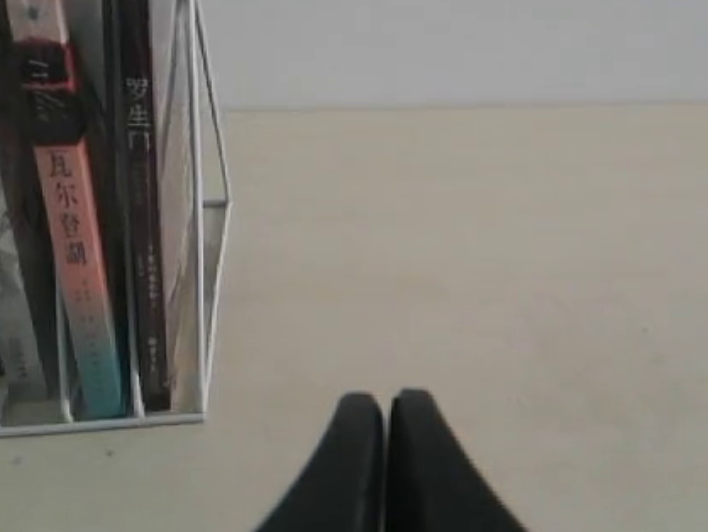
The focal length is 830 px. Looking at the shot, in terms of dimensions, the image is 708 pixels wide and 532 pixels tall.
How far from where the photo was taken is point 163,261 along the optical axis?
1.176ft

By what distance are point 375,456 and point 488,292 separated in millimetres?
388

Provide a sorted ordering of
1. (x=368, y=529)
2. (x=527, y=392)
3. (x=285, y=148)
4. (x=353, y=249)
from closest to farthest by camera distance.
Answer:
1. (x=368, y=529)
2. (x=527, y=392)
3. (x=353, y=249)
4. (x=285, y=148)

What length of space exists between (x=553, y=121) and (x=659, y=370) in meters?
0.289

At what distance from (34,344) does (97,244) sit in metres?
0.079

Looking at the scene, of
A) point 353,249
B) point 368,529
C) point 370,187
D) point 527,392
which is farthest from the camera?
point 370,187

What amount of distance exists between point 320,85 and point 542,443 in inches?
14.73

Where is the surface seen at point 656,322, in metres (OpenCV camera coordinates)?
(0.166, 0.031, 0.453)

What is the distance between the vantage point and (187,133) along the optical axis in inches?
15.95

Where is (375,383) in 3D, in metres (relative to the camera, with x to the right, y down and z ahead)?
(0.011, 0.058, 0.417)

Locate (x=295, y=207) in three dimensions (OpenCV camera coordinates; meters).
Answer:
(-0.039, -0.039, 0.553)

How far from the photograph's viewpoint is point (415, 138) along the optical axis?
633 millimetres

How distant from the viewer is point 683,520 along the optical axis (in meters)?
0.348

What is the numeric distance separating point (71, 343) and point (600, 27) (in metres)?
0.460

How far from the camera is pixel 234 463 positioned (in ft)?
1.238

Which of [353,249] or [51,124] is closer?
[51,124]

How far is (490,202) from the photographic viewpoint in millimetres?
558

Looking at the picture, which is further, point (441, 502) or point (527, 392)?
point (527, 392)

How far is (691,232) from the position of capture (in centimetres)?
52.5

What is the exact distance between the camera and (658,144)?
2.051 ft

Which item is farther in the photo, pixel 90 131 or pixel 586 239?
pixel 586 239

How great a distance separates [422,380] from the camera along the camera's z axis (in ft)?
1.375

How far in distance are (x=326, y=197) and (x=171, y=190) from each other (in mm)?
205
